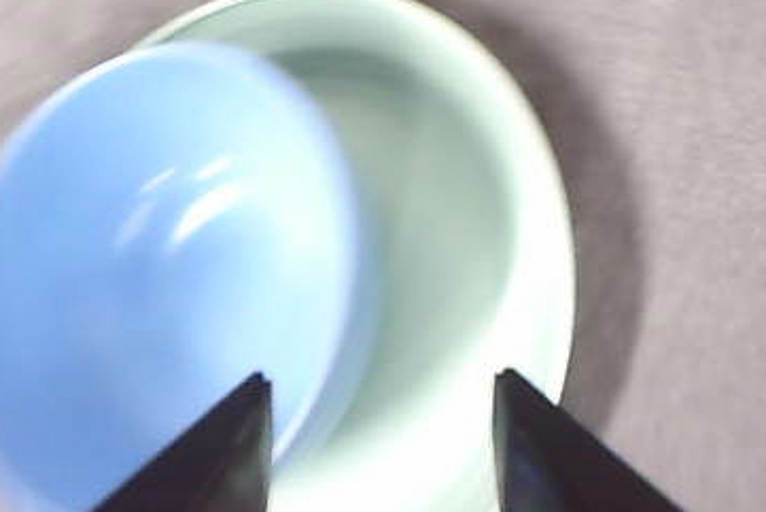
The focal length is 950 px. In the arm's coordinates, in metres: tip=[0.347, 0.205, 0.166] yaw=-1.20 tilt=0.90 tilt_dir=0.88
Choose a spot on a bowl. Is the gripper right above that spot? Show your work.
Bowl: at (158, 270)
Spot straight below the gripper: (674, 481)
Gap right in the image ≈ -0.150 m
Gap up in the image ≈ 0.067 m
Image right, in the arm's axes = (cos(yaw), sin(yaw)) = (cos(-1.20), sin(-1.20)) = (0.362, -0.932)
Image up, in the arm's axes = (-sin(yaw), cos(yaw)) = (0.932, 0.362)
Move = gap right * image right + gap up * image up = -0.150 * (0.362, -0.932) + 0.067 * (0.932, 0.362) = (0.008, 0.164) m
Target = tip + move = (0.347, 0.205) + (0.008, 0.164) = (0.355, 0.369) m
Distance to move = sqrt(0.008^2 + 0.164^2) = 0.164 m
Lined up (within 0.02 m)? 0.164 >= 0.02, so no
